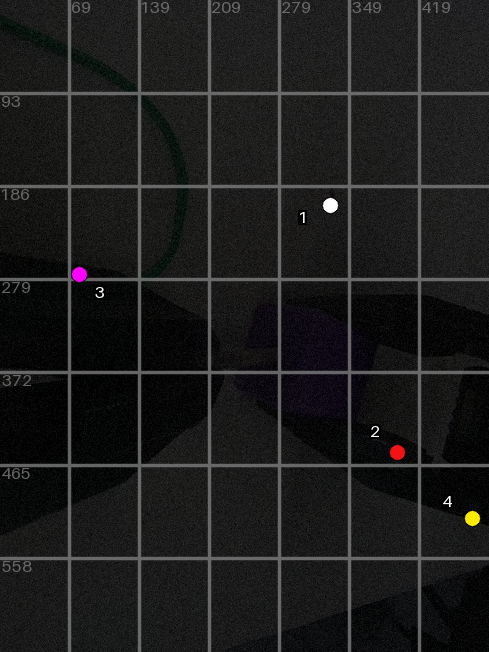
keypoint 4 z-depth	11.9 centimetres
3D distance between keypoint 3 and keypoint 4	12.7 centimetres
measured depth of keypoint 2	11.9 centimetres
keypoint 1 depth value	15.5 centimetres
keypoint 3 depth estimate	6.2 centimetres
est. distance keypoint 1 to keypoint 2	9.2 centimetres
